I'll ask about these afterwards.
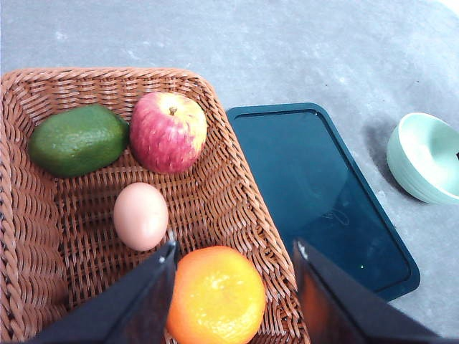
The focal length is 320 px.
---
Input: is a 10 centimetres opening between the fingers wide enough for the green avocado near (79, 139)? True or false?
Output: true
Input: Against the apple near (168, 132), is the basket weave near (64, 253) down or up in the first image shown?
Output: down
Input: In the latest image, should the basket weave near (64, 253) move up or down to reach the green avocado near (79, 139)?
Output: up
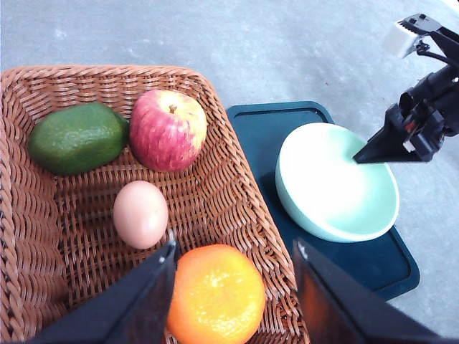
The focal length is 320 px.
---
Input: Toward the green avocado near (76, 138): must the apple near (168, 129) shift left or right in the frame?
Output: left
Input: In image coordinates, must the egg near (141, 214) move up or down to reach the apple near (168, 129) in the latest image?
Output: up
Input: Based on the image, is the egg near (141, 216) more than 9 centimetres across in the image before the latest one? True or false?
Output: false
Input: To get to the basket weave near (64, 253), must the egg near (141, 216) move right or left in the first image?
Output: left
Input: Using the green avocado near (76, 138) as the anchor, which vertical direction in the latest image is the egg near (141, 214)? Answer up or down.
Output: down
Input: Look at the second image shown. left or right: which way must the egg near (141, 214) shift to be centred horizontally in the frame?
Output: right
